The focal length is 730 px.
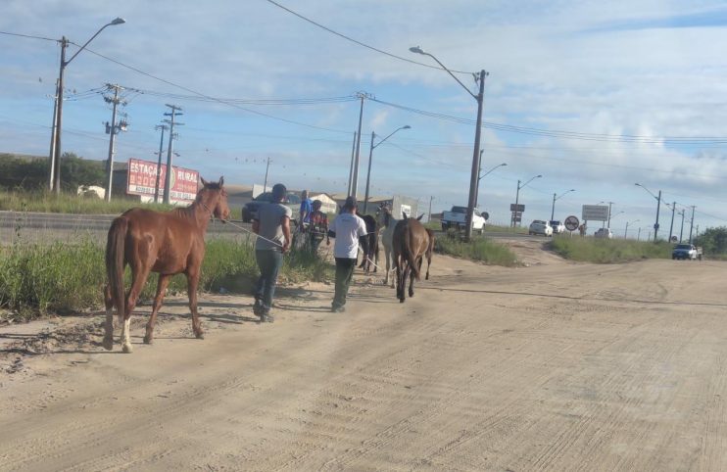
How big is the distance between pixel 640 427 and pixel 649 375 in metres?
2.12

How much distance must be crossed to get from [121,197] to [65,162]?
6631 millimetres

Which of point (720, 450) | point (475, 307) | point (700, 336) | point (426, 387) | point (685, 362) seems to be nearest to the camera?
point (720, 450)

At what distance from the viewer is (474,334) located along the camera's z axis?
34.6ft

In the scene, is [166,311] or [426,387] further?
[166,311]

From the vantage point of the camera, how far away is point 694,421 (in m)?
6.61

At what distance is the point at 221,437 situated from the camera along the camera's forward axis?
5.66 meters

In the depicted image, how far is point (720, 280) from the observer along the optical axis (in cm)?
2453

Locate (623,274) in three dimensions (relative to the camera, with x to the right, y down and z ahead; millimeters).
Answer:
(9018, 1342, 25172)

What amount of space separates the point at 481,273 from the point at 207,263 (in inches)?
486

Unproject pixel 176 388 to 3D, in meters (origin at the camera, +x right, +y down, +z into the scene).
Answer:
(-1.77, 1.45, 6.89)

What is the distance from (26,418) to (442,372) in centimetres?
423

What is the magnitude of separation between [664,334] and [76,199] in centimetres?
3490

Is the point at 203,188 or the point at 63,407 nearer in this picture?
the point at 63,407

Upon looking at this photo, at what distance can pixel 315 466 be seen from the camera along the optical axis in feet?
17.0

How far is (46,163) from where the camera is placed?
63219mm

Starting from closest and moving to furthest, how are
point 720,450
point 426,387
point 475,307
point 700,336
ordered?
point 720,450 < point 426,387 < point 700,336 < point 475,307

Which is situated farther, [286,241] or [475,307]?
[475,307]

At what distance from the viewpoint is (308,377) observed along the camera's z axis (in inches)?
298

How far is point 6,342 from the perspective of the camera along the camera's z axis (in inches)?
317

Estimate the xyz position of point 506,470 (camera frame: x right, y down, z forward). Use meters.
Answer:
(1.04, 1.71, 5.29)

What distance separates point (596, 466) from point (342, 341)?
15.1ft

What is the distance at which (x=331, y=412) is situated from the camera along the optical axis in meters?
6.43
